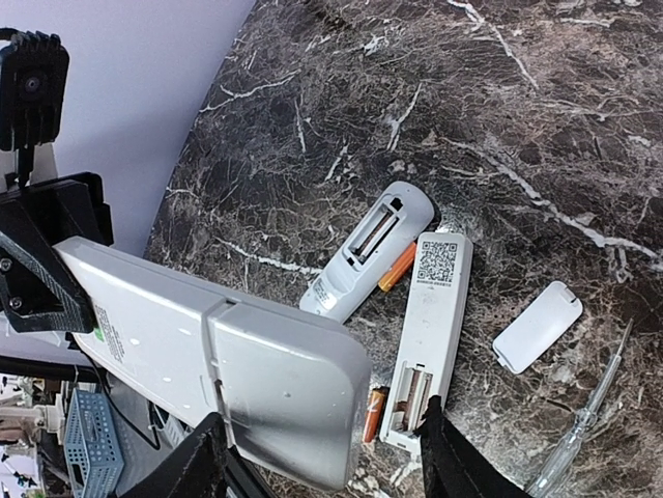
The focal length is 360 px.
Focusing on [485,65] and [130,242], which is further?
[130,242]

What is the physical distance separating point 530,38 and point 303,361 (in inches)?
11.71

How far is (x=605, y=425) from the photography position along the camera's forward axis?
0.14 meters

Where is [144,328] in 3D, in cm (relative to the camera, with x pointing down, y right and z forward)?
(2.4, -5.4, 9.8)

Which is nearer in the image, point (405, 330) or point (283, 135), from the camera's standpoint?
point (405, 330)

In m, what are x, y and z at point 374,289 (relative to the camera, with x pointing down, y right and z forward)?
(0.032, 0.042, 0.276)

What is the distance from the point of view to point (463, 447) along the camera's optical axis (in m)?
0.07

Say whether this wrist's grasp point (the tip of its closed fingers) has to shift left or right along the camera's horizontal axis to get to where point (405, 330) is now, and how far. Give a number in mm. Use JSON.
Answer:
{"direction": "right", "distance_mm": 55}

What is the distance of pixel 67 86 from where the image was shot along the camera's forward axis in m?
0.47

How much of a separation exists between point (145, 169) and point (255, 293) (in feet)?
1.37

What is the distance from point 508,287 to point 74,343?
0.56m

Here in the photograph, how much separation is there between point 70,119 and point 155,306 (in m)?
0.63

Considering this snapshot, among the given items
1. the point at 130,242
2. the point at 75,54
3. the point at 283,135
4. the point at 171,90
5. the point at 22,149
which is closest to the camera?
the point at 22,149

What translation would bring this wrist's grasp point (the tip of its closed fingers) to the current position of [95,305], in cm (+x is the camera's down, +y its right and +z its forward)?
(-3.1, -8.3, 1.8)

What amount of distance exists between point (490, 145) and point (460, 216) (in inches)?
2.29

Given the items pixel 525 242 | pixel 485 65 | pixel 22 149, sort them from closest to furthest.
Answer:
pixel 22 149 → pixel 525 242 → pixel 485 65

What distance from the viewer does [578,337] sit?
169 millimetres

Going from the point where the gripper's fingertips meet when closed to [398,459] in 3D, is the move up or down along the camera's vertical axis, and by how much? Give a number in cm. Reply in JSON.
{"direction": "down", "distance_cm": 10.2}

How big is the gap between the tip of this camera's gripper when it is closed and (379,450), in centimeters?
18.2

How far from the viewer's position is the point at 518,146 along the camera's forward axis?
217 mm

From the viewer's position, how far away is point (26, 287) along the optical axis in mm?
129

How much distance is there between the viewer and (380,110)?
1.021 feet

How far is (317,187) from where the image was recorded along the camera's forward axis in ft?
1.13

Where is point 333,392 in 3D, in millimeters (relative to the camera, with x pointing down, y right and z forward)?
(30, 2, 72)

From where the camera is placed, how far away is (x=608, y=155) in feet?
0.56

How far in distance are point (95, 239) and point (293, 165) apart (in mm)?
265
